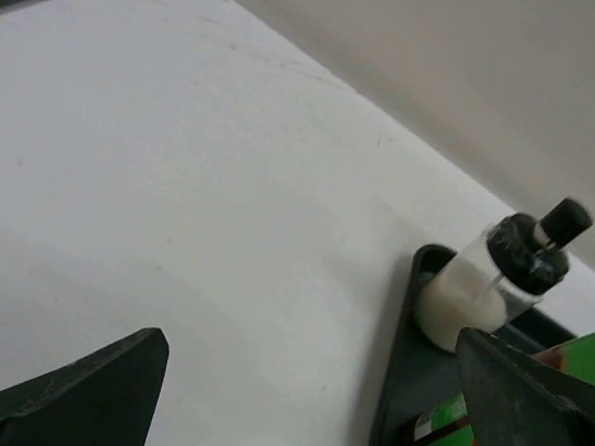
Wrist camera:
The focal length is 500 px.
Input: How far must I translate sideways so my jaws align with the black tray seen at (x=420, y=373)?
Output: Right 7.6 cm.
Input: How much farther forward along the approach axis is the black tray than the fingertips?
Output: 10.4 cm.
